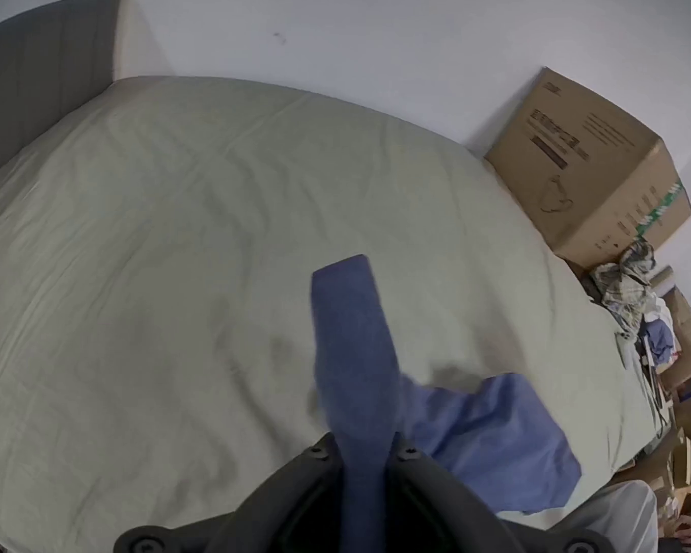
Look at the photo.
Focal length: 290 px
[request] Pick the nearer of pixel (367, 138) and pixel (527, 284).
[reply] Pixel (527, 284) is nearer the lens.
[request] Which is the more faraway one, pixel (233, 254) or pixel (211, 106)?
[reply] That would be pixel (211, 106).
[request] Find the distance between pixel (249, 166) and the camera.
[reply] 47.3 cm from the camera.
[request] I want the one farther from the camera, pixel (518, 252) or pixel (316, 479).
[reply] Pixel (518, 252) is the farther one.
